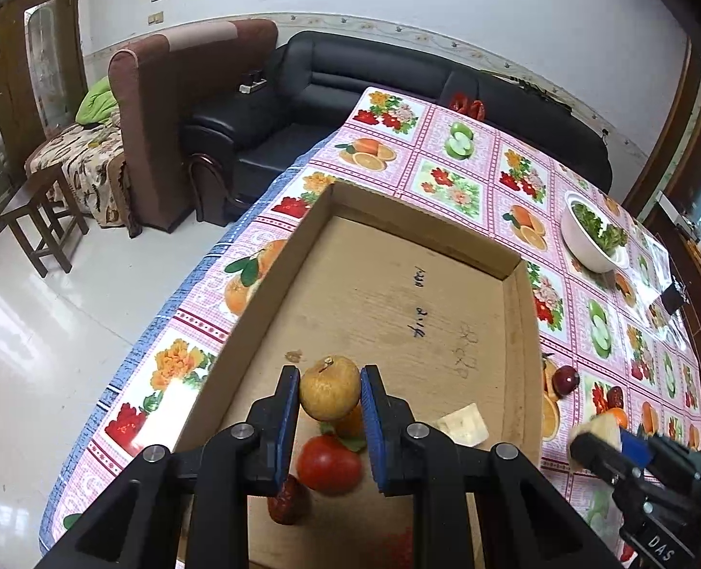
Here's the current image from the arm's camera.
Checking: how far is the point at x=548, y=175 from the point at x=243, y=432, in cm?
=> 57.5 cm
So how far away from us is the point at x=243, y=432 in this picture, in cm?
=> Estimated at 7.5 cm.
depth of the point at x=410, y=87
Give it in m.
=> Approximately 1.151 m.
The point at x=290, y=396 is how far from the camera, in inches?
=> It's roughly 3.9 in from the lens.
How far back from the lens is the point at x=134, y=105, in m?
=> 0.715 m or so.
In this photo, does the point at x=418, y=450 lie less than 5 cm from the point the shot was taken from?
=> no
